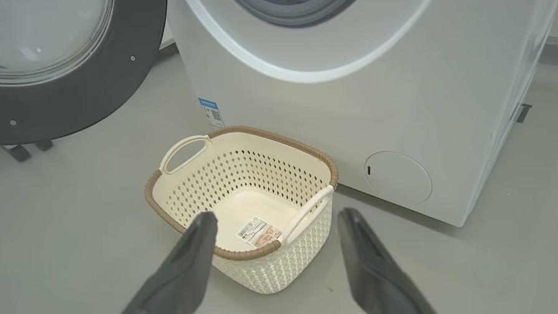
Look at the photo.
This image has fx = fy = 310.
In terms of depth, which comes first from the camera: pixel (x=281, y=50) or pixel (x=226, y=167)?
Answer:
pixel (x=281, y=50)
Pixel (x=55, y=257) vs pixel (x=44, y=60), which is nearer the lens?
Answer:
pixel (x=44, y=60)
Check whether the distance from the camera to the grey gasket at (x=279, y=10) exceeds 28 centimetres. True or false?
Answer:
true
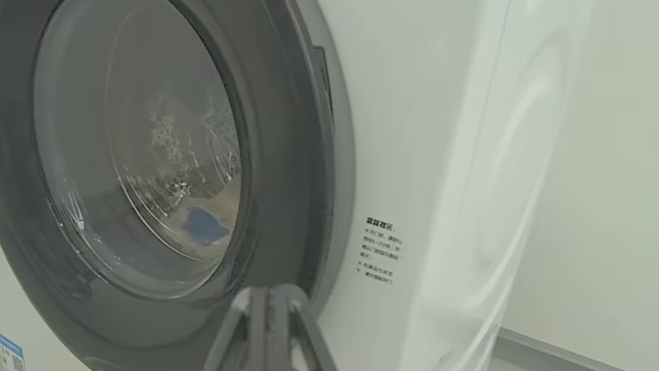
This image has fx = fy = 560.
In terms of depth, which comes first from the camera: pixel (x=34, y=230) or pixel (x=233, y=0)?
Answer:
pixel (x=233, y=0)
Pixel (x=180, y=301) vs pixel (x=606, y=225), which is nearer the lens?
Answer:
pixel (x=180, y=301)
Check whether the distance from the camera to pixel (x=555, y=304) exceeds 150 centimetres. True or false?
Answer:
false
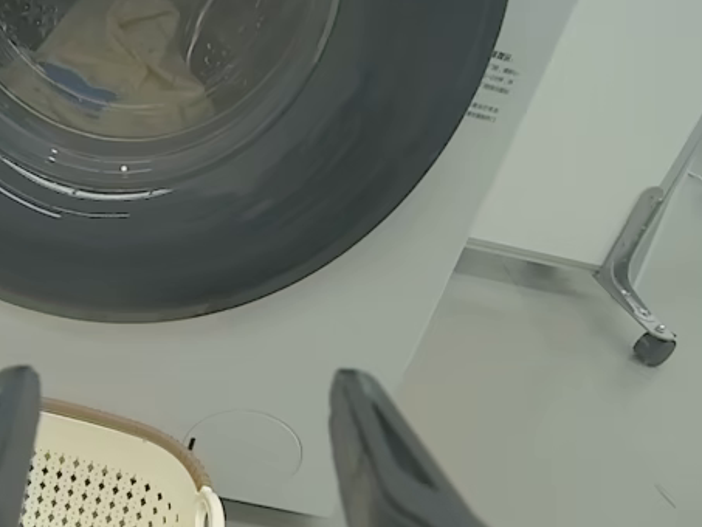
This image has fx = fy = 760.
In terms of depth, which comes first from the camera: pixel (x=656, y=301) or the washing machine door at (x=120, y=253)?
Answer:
the washing machine door at (x=120, y=253)
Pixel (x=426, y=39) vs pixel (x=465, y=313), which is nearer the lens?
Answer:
pixel (x=426, y=39)
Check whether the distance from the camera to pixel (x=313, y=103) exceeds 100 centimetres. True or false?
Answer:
false
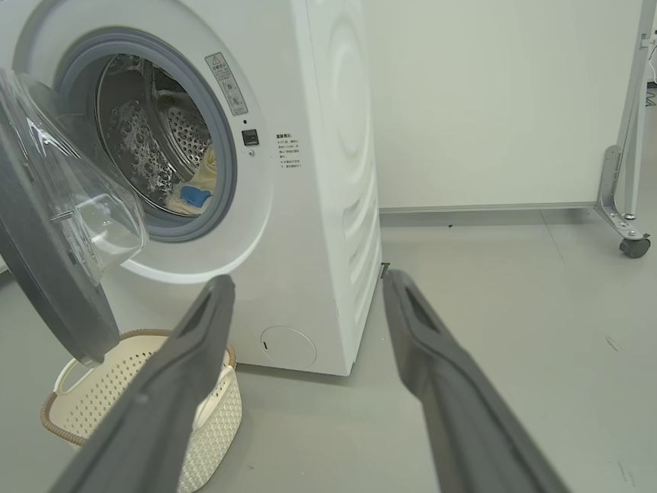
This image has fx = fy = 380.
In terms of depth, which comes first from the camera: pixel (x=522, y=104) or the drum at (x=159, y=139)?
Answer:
the drum at (x=159, y=139)
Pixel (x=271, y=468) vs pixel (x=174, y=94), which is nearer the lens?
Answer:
pixel (x=271, y=468)
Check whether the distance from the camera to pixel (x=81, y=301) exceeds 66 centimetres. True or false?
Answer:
false
